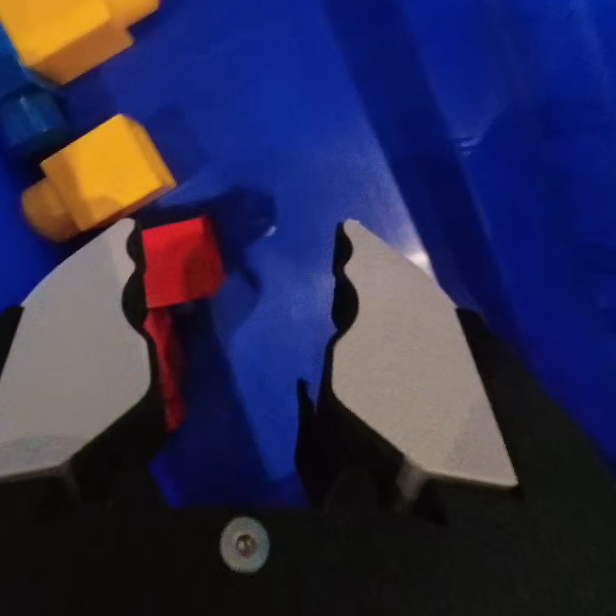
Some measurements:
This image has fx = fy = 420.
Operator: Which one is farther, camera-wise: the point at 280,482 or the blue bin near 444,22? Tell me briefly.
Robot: That's the point at 280,482.
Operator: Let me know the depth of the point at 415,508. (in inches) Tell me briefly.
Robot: It's 2.9 in away.
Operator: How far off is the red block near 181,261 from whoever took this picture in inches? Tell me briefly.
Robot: That's 6.2 in.
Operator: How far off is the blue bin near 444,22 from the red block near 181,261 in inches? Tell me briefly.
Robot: Around 5.3 in, point to point.
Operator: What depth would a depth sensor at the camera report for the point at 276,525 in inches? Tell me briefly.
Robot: Around 2.2 in.
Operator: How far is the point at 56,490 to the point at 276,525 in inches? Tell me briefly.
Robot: The distance is about 1.3 in.
